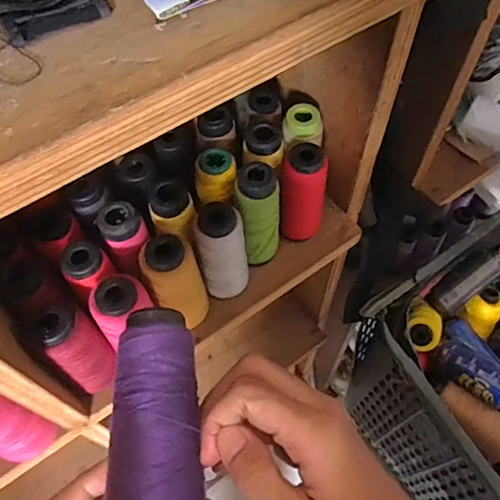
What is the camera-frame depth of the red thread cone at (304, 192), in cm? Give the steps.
Edge pixels: (307, 142), (297, 241)
Physical span across the view ~ 9.3 cm
Span in the image = sqrt((307 - 297)**2 + (241 - 142)**2) = 100 px
Focal length ~ 480 px
Distance = focal length * physical span / span in the image = 480 * 9.3 / 100 = 44.6 cm
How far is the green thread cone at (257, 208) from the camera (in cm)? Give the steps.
Edge pixels: (257, 161), (257, 266)
Physical span across the view ~ 9.5 cm
Span in the image = 266 - 161 = 105 px
Distance = focal length * physical span / span in the image = 480 * 9.5 / 105 = 43.4 cm
